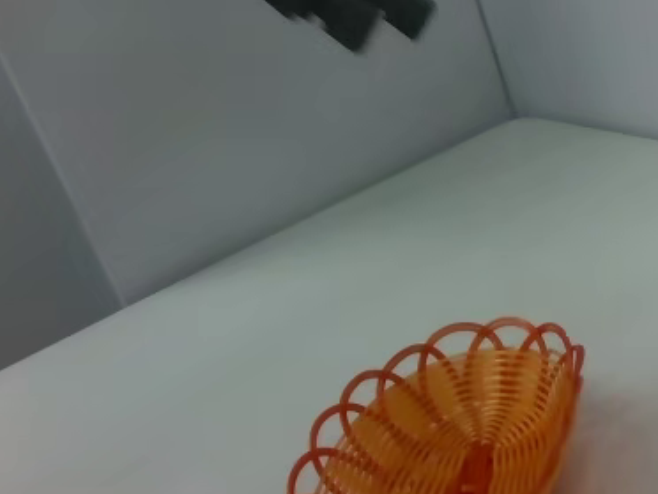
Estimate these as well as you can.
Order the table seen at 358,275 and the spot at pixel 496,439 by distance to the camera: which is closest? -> The spot at pixel 496,439 is nearer the lens.
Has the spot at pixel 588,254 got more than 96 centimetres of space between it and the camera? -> no
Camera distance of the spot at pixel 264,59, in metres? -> 0.904 metres from the camera.
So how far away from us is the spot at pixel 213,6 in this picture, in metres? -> 0.878 metres, roughly.
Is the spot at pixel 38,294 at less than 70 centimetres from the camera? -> no
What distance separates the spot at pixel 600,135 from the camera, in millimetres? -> Estimated at 861 millimetres.
